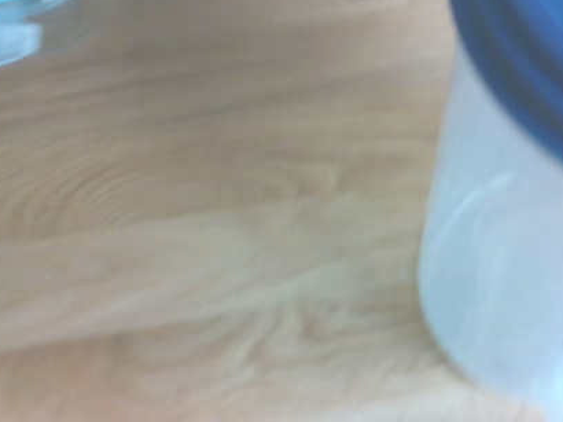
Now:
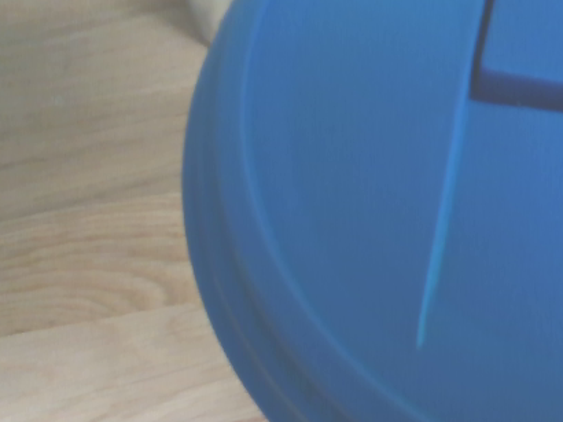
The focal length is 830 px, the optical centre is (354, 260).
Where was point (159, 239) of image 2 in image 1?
[290, 144]
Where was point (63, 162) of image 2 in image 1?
[208, 78]
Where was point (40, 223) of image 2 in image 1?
[189, 128]
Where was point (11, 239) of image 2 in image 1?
[166, 140]
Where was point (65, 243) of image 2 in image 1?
[211, 145]
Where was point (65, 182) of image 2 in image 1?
[209, 94]
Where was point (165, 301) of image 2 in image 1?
[297, 194]
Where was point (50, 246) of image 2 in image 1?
[198, 147]
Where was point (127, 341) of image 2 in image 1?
[265, 226]
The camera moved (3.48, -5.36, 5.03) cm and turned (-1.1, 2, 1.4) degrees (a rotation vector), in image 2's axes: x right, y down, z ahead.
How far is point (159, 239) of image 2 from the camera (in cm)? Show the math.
In image 1: (290, 144)
Lens distortion: small
Without the rotation = (290, 144) rotated by (1.1, -2, -1.4) degrees = (258, 129)
Parallax in y = 129 − 239 = -110 px
Pixels from centre = 129 − 260 = -131 px
Depth = (focal length × move down − pixels from centre × move ahead) / parallax = (830 × (-5.36) − (-131) × 5.03) / (-110) = (-4448.8 − (-658.93)) / (-110) = -3789.87 / (-110) = 34.5 cm
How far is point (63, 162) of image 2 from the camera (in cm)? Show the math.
In image 1: (208, 78)
Lens distortion: small
Without the rotation = (208, 78) rotated by (1.1, -2, -1.4) degrees = (173, 64)
Parallax in x = 173 − 63 = 110 px
Pixels from centre = 173 − 354 = -181 px
Depth = (focal length × move right − pixels from centre × move ahead) / parallax = (830 × 3.48 − (-181) × 5.03) / 110 = (2888.4 − (-910.43)) / 110 = 3798.83 / 110 = 34.5 cm
